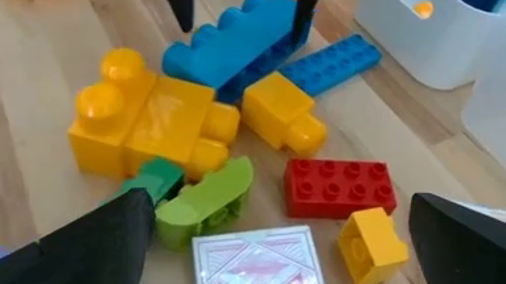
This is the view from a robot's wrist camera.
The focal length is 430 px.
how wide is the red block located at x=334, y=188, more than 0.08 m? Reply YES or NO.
NO.
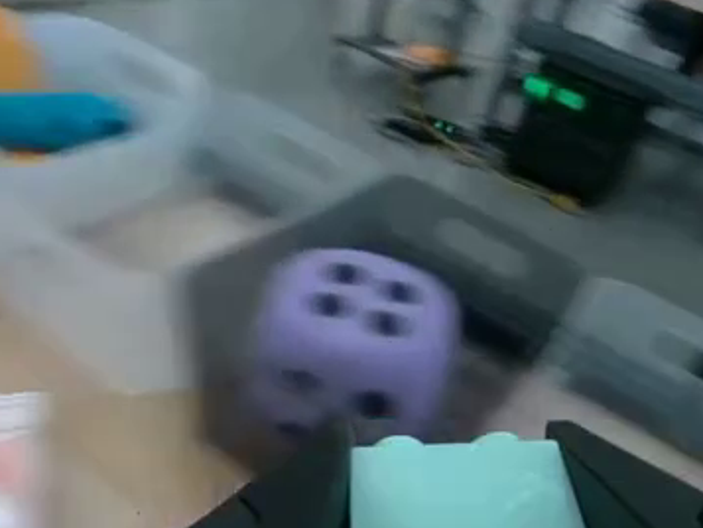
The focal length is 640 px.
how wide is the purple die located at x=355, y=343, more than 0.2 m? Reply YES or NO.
NO.
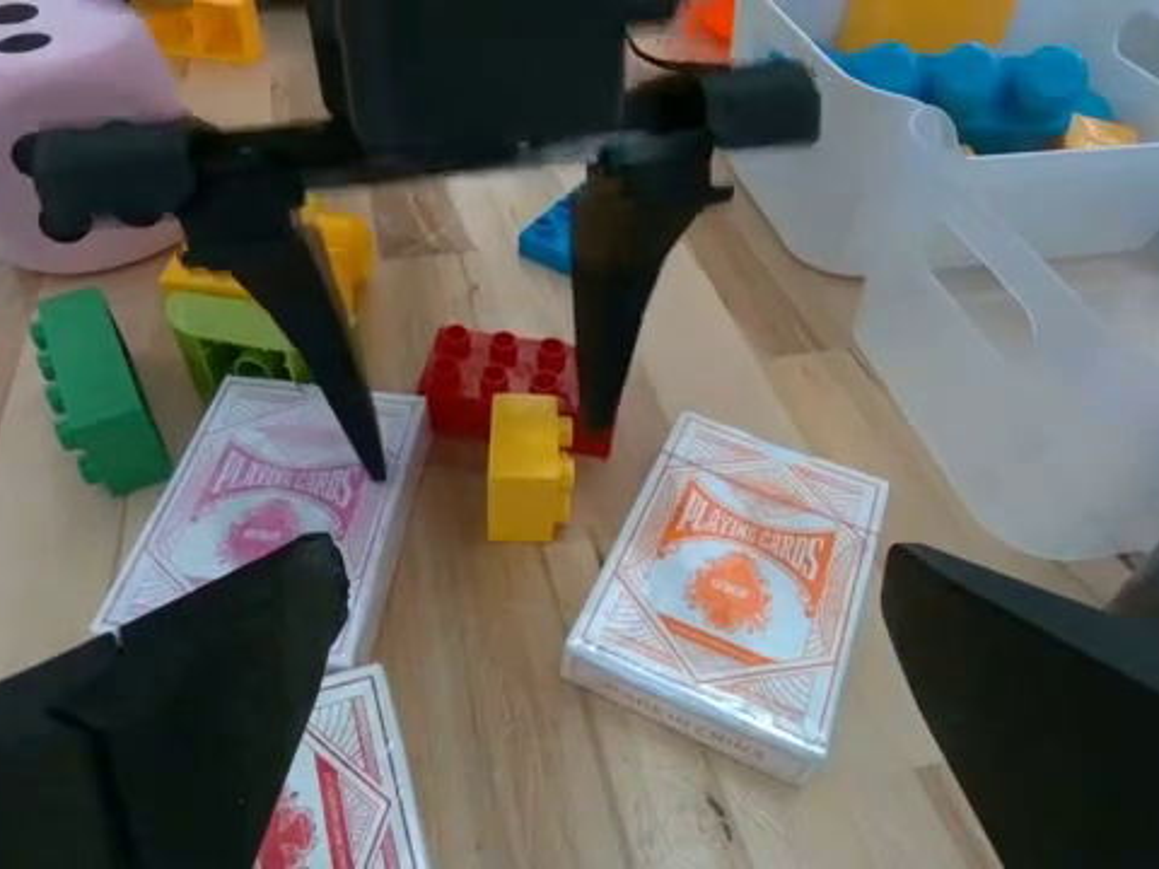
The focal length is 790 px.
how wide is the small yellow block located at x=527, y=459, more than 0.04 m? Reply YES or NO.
NO.
